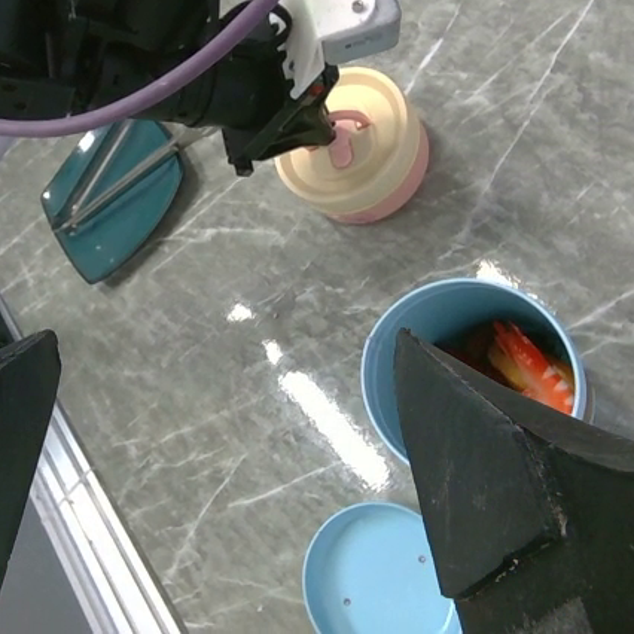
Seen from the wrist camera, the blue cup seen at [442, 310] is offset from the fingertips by 0.123 metres right.
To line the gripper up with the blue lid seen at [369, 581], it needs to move 0.098 metres right.
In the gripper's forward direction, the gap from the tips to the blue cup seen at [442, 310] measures 0.126 metres.
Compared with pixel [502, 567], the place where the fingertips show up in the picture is higher.
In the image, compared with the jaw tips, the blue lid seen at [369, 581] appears lower.
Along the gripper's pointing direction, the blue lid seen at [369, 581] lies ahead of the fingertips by 0.019 metres.
